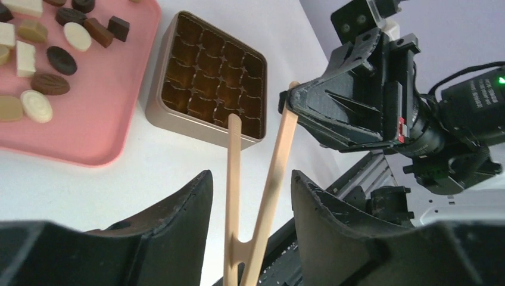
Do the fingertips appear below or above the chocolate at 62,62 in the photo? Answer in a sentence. The fingertips appear below the chocolate at 62,62 in the photo.
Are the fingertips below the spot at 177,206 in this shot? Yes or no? No.
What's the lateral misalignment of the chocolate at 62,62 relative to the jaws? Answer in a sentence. The lateral move that lines the hand up with the chocolate at 62,62 is 23.1 cm to the left.
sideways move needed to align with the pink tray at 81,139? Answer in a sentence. Laterally, the pink tray at 81,139 lies away from the gripper tips by 21.0 cm to the left.
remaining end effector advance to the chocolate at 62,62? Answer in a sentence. Projected onto the approach axis, the distance from the fingertips to the chocolate at 62,62 comes to 19.2 cm.
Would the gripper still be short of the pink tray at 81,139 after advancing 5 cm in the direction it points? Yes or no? Yes
